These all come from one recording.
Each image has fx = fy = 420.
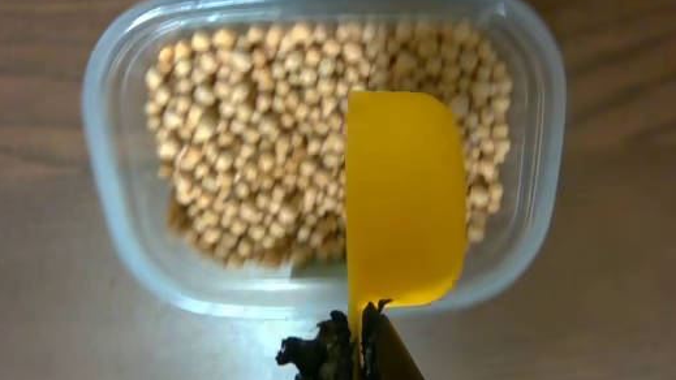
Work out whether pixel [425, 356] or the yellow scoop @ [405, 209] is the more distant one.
pixel [425, 356]

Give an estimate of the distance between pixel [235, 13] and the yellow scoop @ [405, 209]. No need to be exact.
9 cm

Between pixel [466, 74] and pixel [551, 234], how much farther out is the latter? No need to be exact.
7 cm

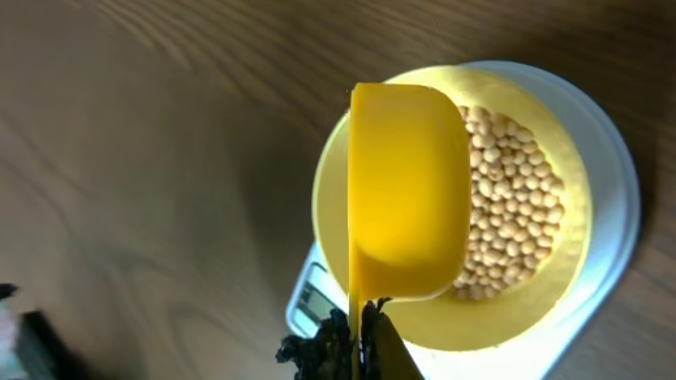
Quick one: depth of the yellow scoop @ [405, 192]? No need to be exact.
11 cm

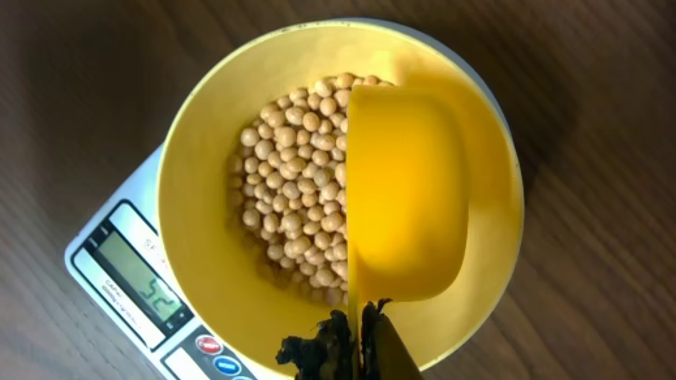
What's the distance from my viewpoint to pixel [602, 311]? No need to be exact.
21 cm

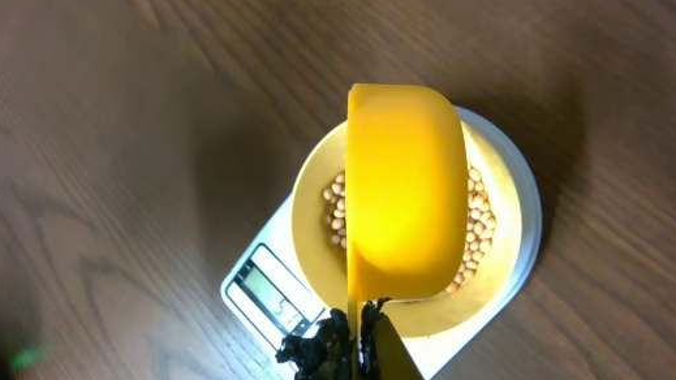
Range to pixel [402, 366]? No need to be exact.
7 cm

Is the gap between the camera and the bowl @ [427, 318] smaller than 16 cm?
no

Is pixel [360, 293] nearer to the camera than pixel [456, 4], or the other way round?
pixel [360, 293]

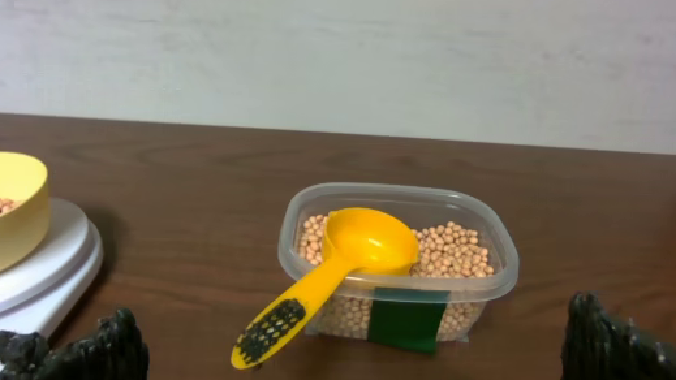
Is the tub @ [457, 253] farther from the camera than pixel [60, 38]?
no

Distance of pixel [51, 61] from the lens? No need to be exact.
57 cm

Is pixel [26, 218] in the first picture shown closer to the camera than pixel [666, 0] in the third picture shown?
no

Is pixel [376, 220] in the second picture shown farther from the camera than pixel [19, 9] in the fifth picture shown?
no

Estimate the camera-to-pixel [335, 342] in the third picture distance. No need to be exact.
8 cm

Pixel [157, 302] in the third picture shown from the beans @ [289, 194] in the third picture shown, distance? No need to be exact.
11 cm

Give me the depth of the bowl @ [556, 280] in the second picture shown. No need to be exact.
16 cm

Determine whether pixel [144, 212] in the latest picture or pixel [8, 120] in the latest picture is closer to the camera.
pixel [144, 212] in the latest picture

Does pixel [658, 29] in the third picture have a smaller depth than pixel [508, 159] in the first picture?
no

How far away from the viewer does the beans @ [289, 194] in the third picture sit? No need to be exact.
17 cm

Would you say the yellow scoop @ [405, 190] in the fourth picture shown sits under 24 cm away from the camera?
yes

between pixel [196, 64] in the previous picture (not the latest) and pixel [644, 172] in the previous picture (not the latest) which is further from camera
pixel [196, 64] in the previous picture (not the latest)

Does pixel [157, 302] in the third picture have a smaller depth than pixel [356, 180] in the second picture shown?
no

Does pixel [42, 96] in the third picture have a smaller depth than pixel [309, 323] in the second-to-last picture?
yes

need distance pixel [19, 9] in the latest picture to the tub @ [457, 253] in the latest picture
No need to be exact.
60 cm

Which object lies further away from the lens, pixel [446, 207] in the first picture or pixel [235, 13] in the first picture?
pixel [235, 13] in the first picture

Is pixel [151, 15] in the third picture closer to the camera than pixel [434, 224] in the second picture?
no

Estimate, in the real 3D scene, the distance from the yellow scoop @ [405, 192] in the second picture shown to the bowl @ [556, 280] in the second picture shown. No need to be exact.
9 cm

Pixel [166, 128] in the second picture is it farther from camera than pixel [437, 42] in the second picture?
yes

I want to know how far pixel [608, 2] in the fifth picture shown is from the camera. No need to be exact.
53 cm

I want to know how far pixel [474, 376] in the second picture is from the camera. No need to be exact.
23 cm

